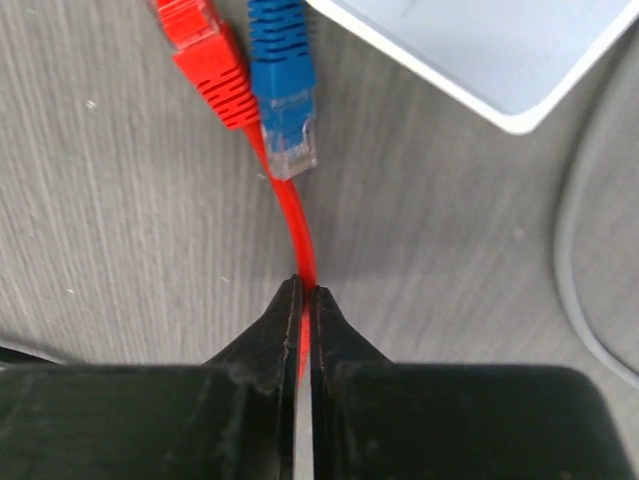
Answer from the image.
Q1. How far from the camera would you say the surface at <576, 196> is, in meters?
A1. Approximately 0.145 m.

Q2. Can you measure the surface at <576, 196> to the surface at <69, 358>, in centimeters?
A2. I'd say 19.8 cm.

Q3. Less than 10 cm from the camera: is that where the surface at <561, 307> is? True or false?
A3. False

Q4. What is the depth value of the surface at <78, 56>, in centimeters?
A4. Roughly 10.2 cm from the viewpoint.

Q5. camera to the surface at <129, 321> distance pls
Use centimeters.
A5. I'd estimate 16.1 cm.

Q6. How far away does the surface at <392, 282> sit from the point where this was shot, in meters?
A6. Somewhere near 0.162 m.

